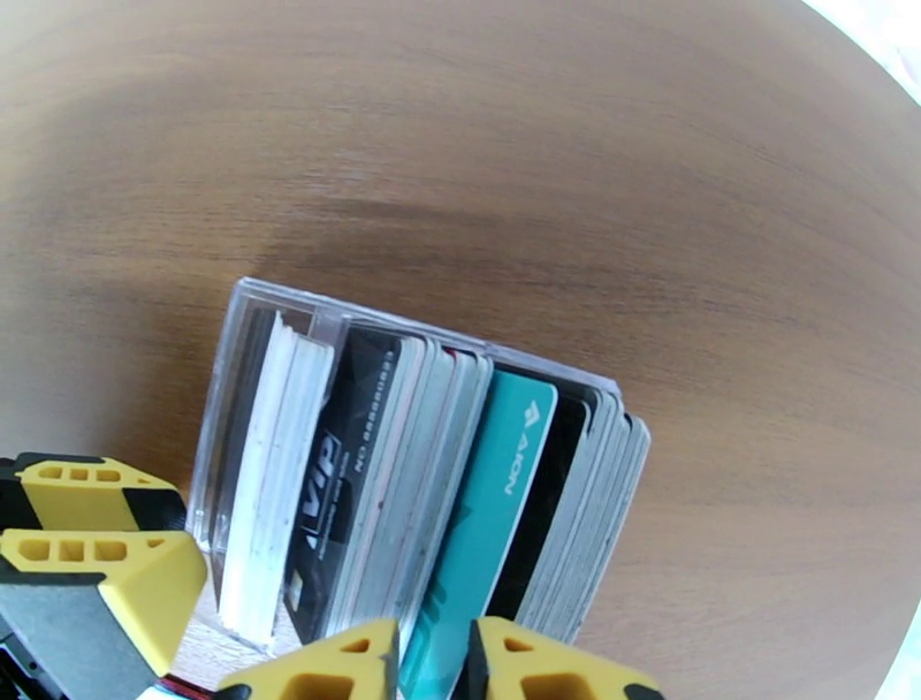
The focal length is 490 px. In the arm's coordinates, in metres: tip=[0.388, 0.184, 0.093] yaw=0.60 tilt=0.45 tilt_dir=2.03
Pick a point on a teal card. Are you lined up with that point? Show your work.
Teal card: pixel (496, 508)
Going straight down, the gripper lands at: (461, 604)
Gap right in the picture ≈ 0.007 m
Gap up in the picture ≈ 0.023 m
Picture right, in the arm's axes = (cos(yaw), sin(yaw)) = (cos(0.60), sin(0.60)) = (0.825, 0.565)
Picture up, in the arm's axes = (-sin(yaw), cos(yaw)) = (-0.565, 0.825)
Move = gap right × picture right + gap up × picture up = 0.007 × (0.825, 0.565) + 0.023 × (-0.565, 0.825) = (-0.007, 0.023) m
Goal = tip + move = (0.388, 0.184) + (-0.007, 0.023) = (0.381, 0.207) m
Distance to move = √((-0.007)² + 0.023²) = 0.024 m
Lined up (within 0.02 m)? 0.024 ≥ 0.02, so no
